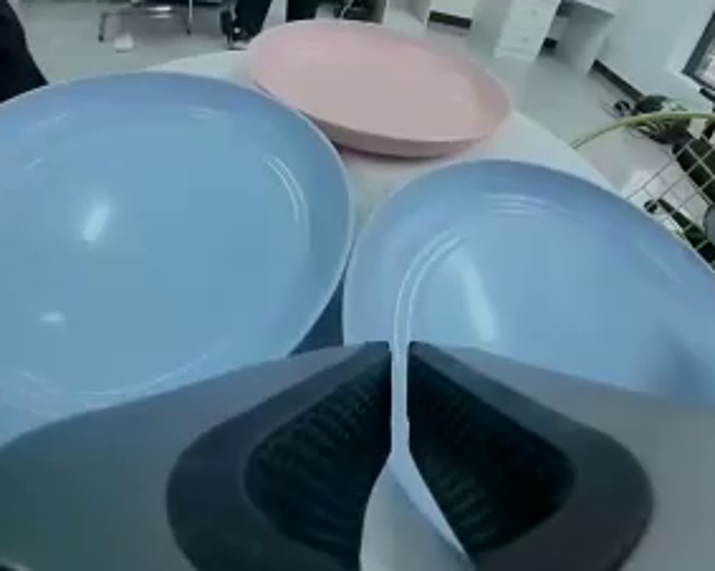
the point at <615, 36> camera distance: 2.34 m
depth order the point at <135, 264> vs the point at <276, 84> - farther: the point at <276, 84>
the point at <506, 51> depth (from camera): 2.32 m
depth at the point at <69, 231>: 0.20 m
